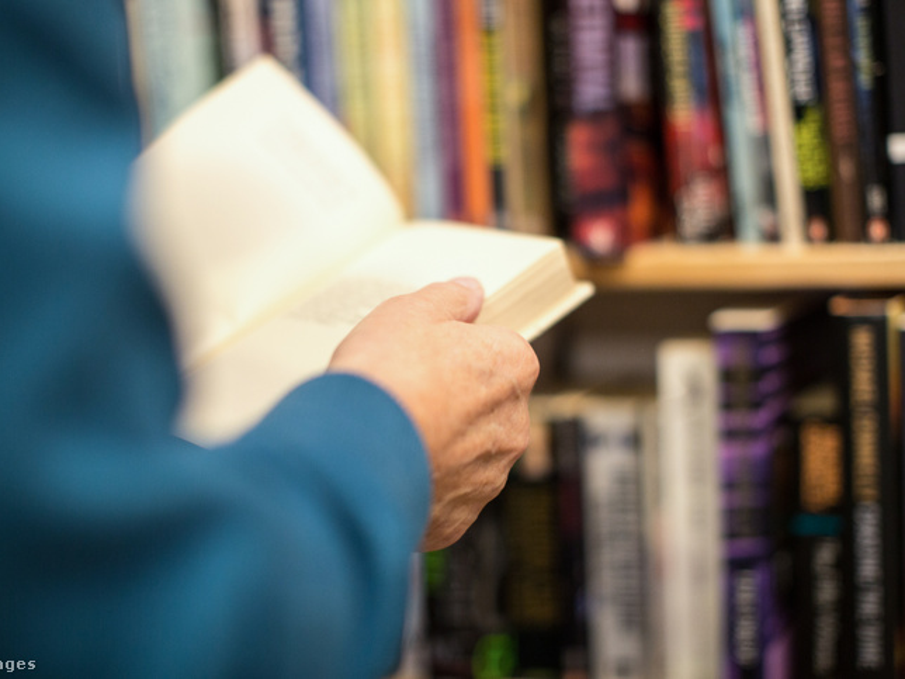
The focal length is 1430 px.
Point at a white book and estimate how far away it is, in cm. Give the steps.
Pixel: (300, 246)
Endpoints: (135, 221), (590, 293)
Size in pixels = sqrt((590 - 135)^2 + (293 - 221)^2) = 461 px
Physical size: about 20.0 cm
Depth = focal length * physical size / size in pixels = 1430 * 20.0 / 461 = 62.0 cm
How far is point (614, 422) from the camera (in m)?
0.711
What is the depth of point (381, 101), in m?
0.712
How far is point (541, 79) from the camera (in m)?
0.684
